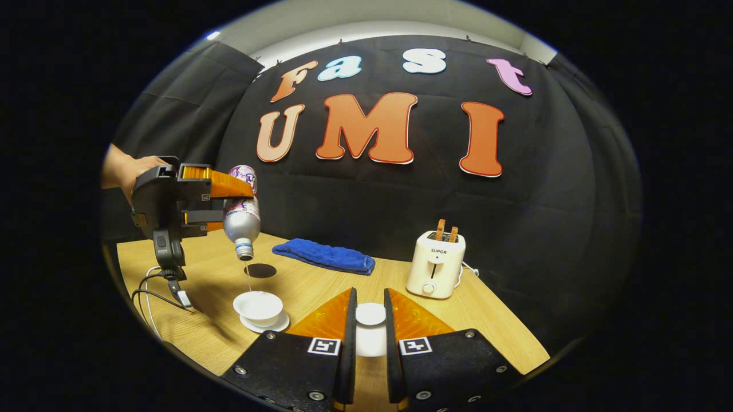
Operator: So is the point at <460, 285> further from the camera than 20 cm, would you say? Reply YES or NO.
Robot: YES.
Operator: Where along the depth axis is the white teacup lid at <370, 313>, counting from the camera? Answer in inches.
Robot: 4.2 in from the camera.
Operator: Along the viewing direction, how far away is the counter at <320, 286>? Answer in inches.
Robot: Estimated at 16.4 in.
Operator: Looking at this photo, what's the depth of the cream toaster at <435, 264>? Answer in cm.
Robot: I'd estimate 35.4 cm.
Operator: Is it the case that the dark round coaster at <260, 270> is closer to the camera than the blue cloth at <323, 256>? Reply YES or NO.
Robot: YES.
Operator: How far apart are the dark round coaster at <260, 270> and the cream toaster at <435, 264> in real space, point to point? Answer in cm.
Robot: Approximately 46.4 cm.
